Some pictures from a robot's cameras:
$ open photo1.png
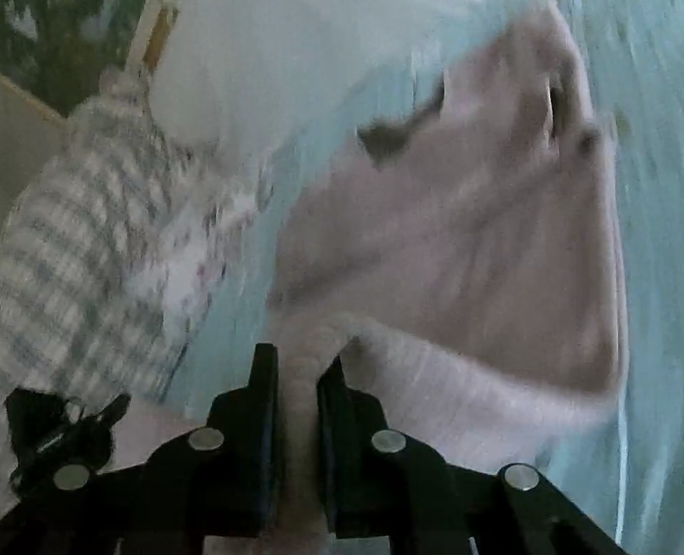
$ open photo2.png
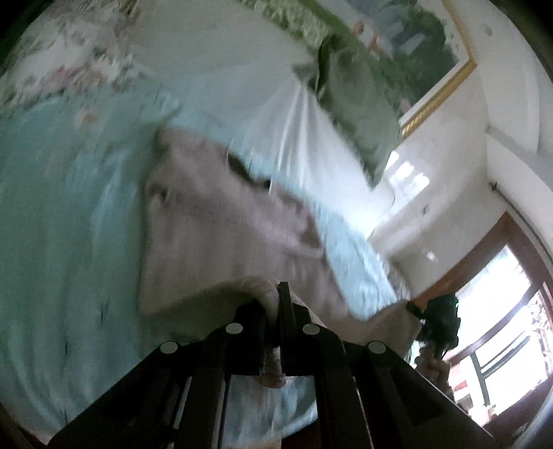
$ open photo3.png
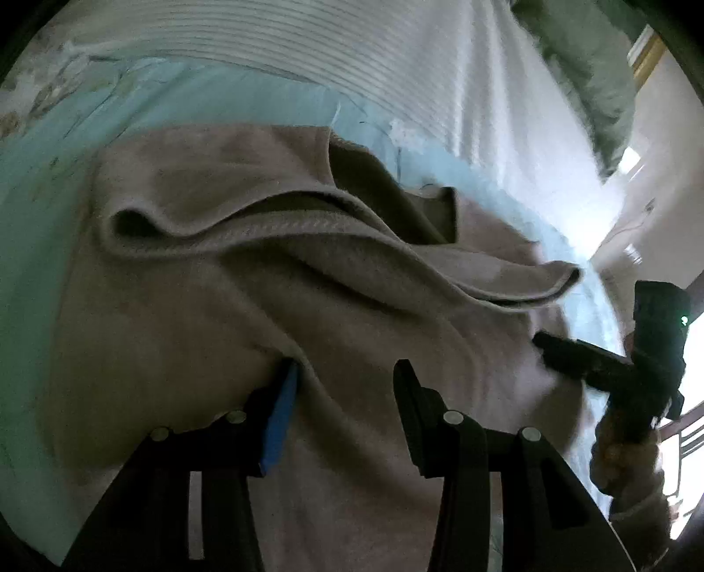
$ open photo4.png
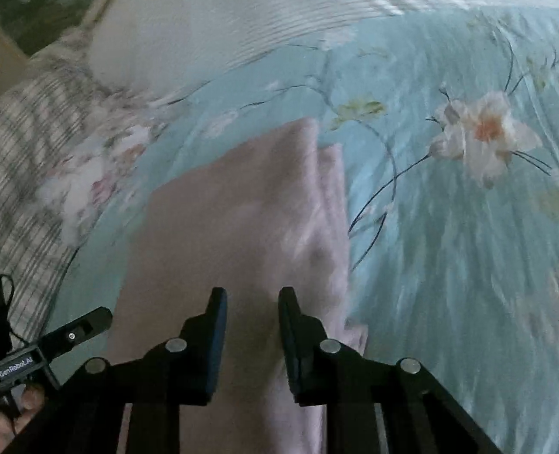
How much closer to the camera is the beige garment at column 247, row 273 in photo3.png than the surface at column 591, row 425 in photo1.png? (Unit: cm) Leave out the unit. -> 3.5
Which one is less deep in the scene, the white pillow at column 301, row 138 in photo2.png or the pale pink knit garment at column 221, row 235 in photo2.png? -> pale pink knit garment
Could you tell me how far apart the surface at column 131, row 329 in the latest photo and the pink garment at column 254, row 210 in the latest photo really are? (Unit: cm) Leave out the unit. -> 13.9
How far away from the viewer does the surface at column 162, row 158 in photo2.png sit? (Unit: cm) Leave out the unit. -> 34.9
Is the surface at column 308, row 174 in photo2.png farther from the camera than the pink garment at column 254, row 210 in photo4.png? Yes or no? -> Yes.
